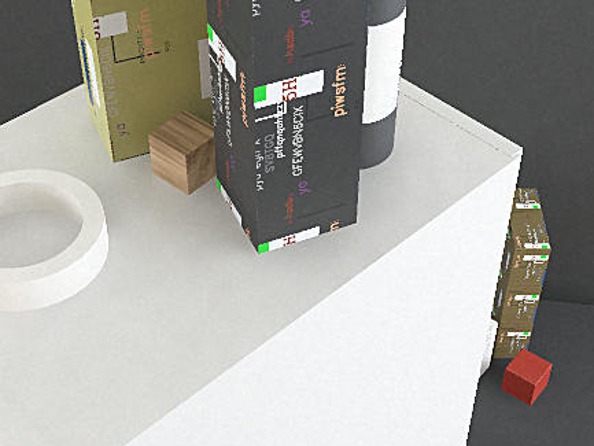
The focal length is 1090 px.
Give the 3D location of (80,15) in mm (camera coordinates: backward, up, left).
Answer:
(-707, 133, 139)

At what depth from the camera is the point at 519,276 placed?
1.19 m

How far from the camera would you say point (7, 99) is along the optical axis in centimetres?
130.4

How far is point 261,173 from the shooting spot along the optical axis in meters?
0.64

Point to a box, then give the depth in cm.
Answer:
(520,275), 118.4 cm

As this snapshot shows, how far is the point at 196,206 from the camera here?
0.72m

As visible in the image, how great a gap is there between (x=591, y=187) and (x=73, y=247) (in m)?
0.78

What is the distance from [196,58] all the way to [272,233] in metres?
0.13

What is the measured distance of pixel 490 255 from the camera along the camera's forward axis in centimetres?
81.2

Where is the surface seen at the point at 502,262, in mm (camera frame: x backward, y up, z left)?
(-1225, -45, -231)

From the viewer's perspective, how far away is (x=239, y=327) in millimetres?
644

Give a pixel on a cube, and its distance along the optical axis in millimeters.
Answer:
(526, 376), 1214 millimeters

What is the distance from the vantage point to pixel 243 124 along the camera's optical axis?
0.64 metres

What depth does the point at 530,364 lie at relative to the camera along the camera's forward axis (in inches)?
48.29
